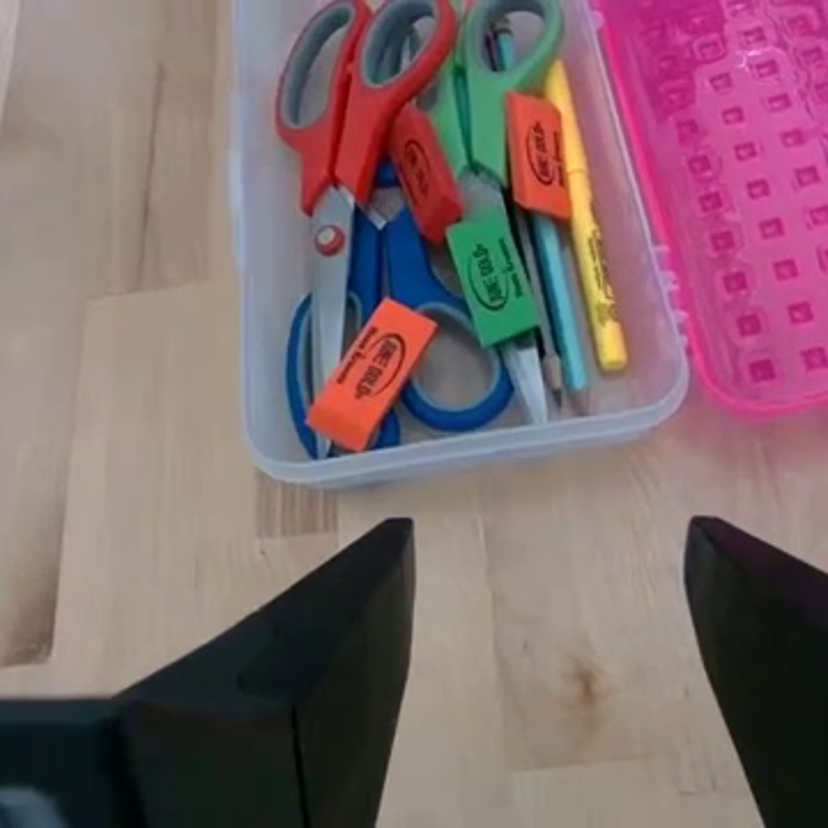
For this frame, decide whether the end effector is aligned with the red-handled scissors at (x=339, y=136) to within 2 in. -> No
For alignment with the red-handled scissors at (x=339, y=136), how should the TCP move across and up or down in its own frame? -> Left 6.1 cm / up 5.7 cm
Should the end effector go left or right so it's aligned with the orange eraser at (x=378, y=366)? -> Left
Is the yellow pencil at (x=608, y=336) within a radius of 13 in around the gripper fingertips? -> Yes
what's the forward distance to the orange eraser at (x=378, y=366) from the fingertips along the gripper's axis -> 12.9 cm
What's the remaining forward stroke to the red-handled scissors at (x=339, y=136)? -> 19.7 cm
